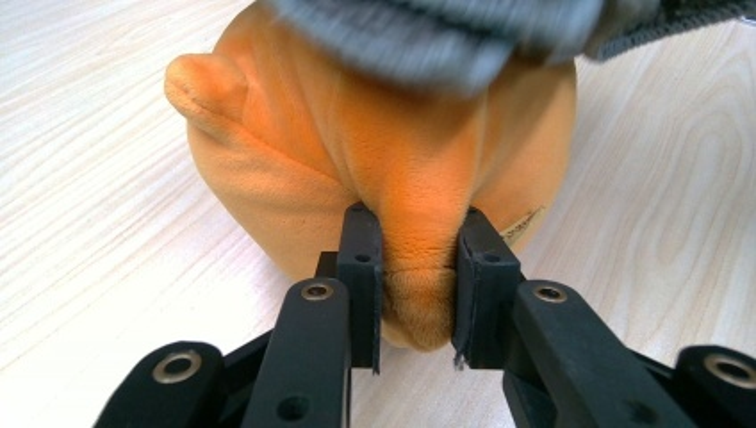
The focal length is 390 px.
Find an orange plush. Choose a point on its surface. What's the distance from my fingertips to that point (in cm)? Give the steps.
Where the fingertips would meet: pixel (411, 239), depth ≈ 11.4 cm
Orange plush: pixel (410, 163), depth ≈ 8.0 cm
Forward = object depth - fingertip depth = 8.0 - 11.4 = -3.4 cm
Right of the fingertips ≈ -0.3 cm
Down from the fingertips ≈ -1.8 cm
Total distance = sqrt(forward^2 + right^2 + down^2) = sqrt((-3.4)^2 + (-0.3)^2 + (-1.8)^2) = 3.9 cm
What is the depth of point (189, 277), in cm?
16.7
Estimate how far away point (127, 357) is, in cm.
14.7
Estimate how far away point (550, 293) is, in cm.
7.1
